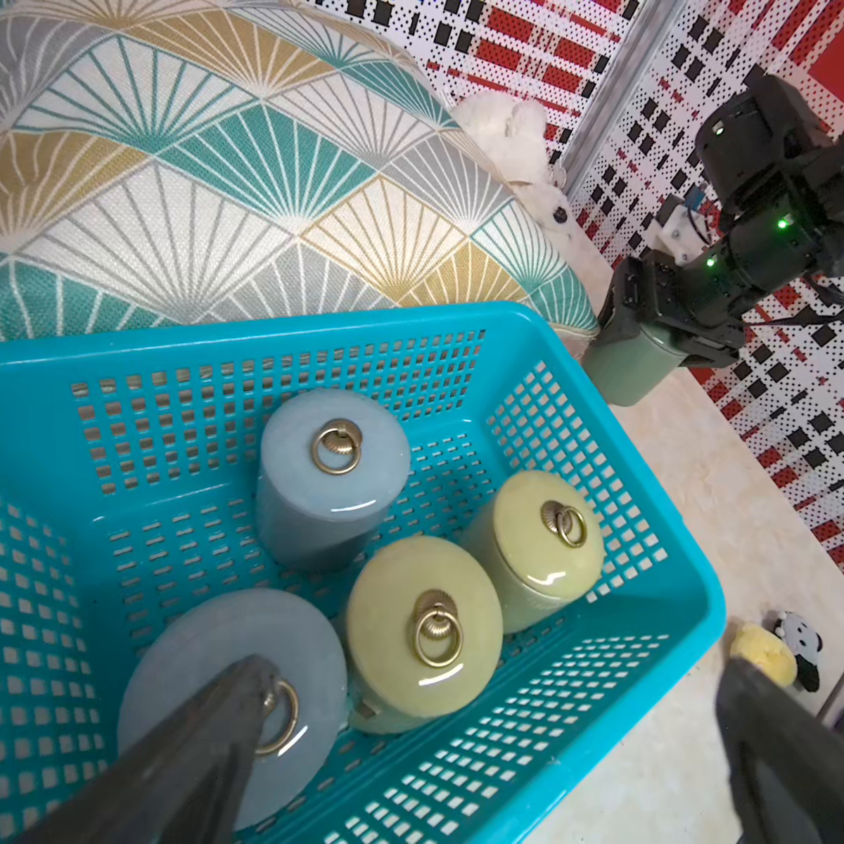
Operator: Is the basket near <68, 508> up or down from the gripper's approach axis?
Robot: down
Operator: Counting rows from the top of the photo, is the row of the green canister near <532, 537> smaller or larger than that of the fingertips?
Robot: smaller
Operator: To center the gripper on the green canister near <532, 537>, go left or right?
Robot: right
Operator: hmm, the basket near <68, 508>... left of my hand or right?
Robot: left
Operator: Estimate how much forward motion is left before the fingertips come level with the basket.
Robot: 14.5 cm
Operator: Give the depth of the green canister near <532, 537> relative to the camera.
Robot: 27.9 cm
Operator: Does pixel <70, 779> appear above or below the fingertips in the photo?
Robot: below
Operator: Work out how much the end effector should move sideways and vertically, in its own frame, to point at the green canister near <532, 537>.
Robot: right: 2.9 cm, down: 9.7 cm
